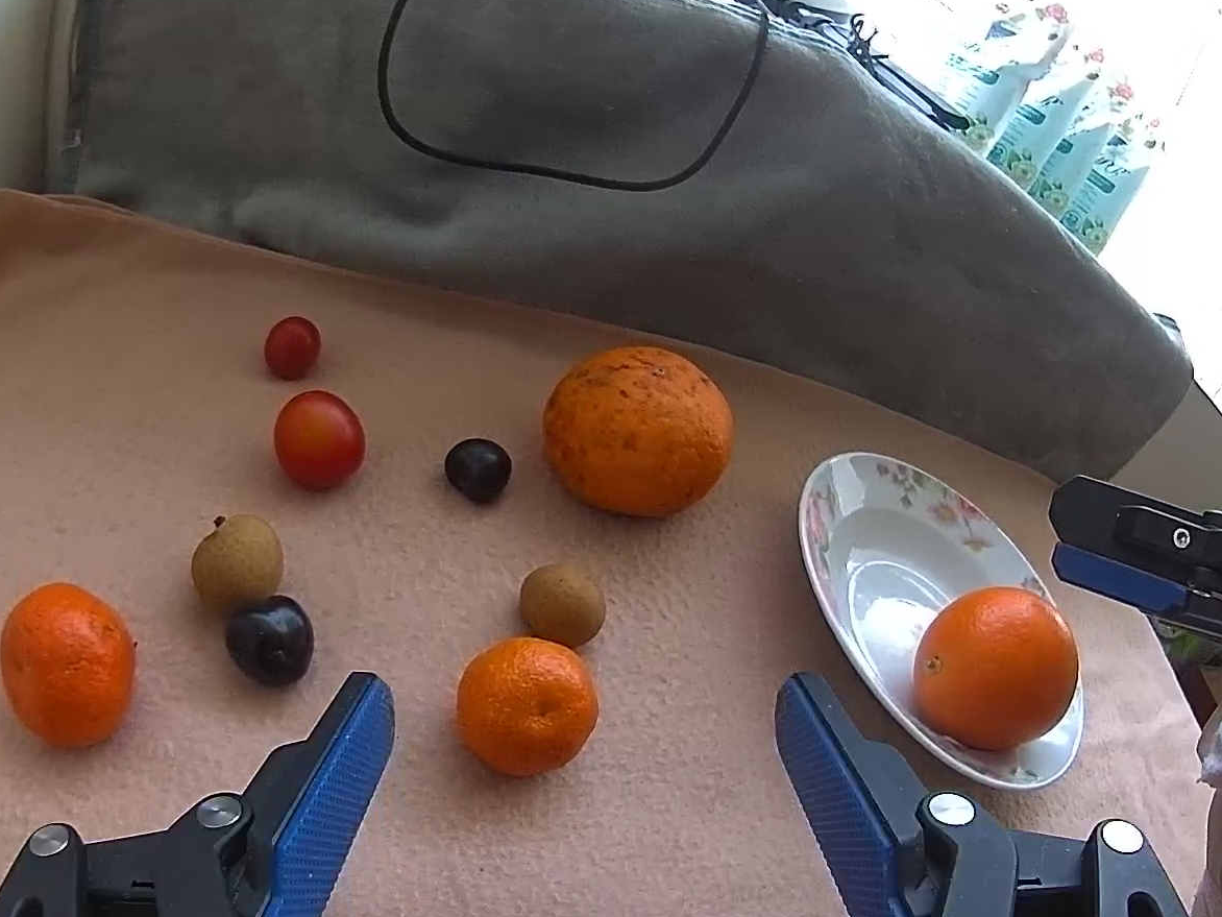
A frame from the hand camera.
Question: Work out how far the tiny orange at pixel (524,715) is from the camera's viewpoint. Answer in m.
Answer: Close to 0.152m.

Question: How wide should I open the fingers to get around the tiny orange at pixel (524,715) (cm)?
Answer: About 3.7cm, judging by the image.

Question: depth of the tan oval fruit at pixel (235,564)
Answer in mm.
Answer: The tan oval fruit at pixel (235,564) sits about 157mm away.

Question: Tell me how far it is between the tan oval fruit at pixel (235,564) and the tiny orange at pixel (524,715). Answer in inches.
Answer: ~3.5in

